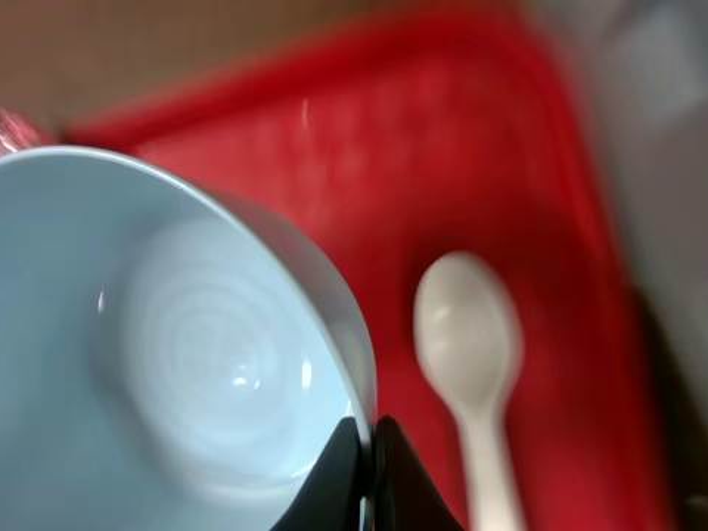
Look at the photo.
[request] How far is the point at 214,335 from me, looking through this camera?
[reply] about 14.7 centimetres
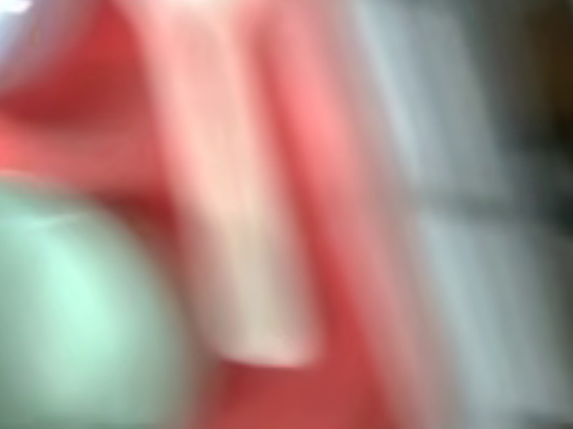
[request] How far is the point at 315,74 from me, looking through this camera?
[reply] about 29.1 centimetres
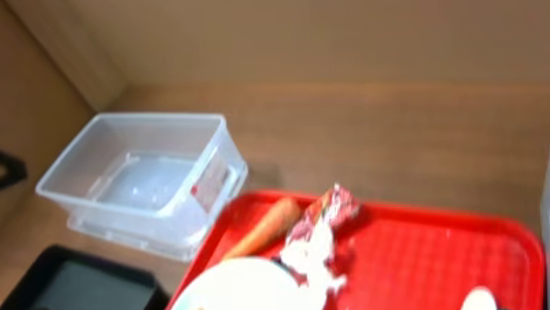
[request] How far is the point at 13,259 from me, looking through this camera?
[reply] about 78.8 centimetres
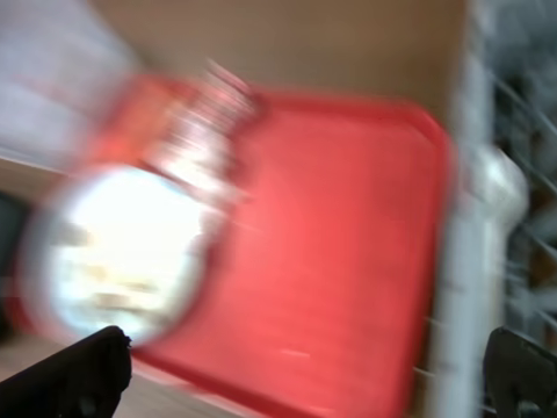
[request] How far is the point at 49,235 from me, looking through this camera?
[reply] about 44.9 centimetres
